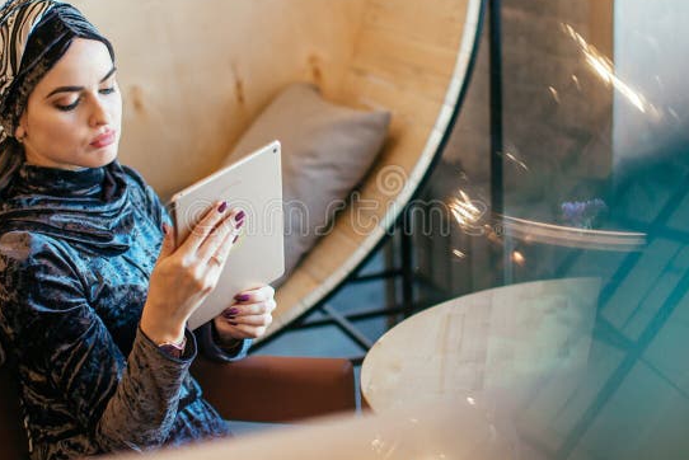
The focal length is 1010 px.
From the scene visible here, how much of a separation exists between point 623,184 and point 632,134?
0.03 meters

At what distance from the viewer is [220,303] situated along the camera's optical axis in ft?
3.78

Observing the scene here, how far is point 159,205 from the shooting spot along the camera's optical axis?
4.46 ft

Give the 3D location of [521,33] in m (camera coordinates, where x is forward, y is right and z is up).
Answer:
(2.13, 0.37, 0.41)

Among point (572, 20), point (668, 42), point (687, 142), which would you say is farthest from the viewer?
point (572, 20)

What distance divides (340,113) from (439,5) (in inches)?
12.3

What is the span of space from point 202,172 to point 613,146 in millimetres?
2015

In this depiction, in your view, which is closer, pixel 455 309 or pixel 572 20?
pixel 455 309

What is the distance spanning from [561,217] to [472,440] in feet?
0.71

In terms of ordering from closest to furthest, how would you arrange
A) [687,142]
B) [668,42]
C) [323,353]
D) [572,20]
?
[687,142]
[668,42]
[572,20]
[323,353]

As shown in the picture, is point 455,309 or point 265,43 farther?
point 265,43

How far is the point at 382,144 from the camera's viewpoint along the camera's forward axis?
85.5 inches

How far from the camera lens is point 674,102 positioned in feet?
1.56

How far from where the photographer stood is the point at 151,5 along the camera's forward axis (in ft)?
7.52

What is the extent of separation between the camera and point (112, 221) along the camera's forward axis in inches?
46.3

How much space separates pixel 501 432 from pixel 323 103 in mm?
1916

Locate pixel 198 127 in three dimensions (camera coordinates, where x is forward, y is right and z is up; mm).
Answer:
(2416, -349, 246)

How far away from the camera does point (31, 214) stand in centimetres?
111

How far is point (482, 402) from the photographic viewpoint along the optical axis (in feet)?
1.36

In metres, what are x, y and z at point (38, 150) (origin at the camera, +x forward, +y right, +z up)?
(1.14, -0.35, 0.09)

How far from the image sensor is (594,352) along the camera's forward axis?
1.35 feet

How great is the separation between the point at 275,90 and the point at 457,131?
520 millimetres

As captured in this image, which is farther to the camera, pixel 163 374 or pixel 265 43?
pixel 265 43
